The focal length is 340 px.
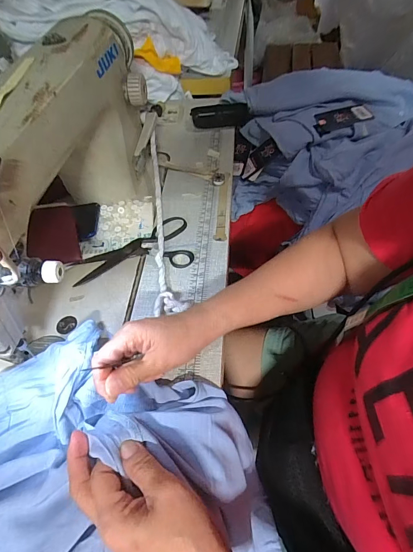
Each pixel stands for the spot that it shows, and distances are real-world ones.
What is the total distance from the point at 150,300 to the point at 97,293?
0.072 meters

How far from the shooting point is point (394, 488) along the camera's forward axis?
9.59 inches

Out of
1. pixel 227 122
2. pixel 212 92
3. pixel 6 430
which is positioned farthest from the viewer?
pixel 212 92

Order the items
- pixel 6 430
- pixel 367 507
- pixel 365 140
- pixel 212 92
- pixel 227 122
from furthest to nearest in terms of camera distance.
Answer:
pixel 212 92
pixel 227 122
pixel 365 140
pixel 6 430
pixel 367 507

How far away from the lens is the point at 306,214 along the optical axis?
645 mm

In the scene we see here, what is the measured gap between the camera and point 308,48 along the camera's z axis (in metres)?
1.922

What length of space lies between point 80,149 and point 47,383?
0.962 feet

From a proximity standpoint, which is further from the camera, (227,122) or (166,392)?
(227,122)

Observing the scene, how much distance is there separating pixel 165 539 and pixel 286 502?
195mm

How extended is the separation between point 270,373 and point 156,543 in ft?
1.057

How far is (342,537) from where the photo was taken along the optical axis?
32.0 centimetres

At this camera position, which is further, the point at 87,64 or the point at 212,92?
the point at 212,92

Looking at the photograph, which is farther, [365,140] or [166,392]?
[365,140]

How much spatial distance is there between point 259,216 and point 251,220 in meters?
0.020

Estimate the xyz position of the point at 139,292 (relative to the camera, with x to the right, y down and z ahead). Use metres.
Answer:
(-0.085, 0.021, 0.433)

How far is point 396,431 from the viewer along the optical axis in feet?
0.824

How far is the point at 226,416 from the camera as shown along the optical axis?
0.330m

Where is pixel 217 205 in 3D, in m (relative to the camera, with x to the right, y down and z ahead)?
(0.017, -0.109, 0.525)

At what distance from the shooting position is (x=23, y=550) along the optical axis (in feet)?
0.891

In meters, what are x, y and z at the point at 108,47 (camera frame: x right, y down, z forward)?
(-0.132, -0.306, 0.456)

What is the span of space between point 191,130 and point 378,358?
1.835 ft

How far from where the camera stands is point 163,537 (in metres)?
0.224

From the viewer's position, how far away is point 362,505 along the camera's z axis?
0.295 metres
